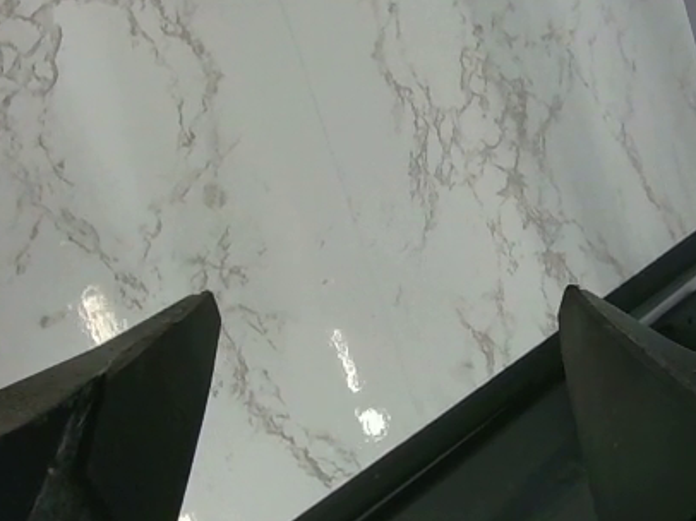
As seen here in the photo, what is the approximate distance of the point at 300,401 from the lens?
1.175 ft

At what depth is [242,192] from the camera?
348 millimetres

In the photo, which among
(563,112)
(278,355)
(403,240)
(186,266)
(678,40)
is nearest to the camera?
(186,266)

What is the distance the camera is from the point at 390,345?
0.40 m

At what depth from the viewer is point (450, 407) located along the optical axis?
0.42 meters

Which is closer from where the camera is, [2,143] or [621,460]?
[621,460]

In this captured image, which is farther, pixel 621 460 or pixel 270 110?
pixel 270 110

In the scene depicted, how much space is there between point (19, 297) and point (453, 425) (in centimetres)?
26.0

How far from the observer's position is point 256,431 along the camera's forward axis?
34.2 cm

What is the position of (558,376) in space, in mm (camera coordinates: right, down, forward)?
(155, 85, 489)

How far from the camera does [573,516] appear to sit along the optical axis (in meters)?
0.47

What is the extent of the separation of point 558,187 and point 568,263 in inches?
2.32

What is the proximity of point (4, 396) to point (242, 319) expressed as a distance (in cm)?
24.8

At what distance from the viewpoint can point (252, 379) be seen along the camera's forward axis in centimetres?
34.3

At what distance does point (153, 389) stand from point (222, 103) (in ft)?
0.84

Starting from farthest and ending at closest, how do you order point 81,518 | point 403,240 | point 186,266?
1. point 403,240
2. point 186,266
3. point 81,518

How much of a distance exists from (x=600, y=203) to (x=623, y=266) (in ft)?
0.19

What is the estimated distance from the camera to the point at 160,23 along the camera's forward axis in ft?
1.08

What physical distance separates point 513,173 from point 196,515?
30.6 cm

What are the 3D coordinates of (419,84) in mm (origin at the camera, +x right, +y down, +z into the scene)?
(47, -115, 430)

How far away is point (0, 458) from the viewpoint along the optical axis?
73mm

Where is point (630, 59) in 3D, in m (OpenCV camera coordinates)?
(0.261, -0.187, 0.595)

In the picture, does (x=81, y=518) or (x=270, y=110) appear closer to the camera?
(x=81, y=518)
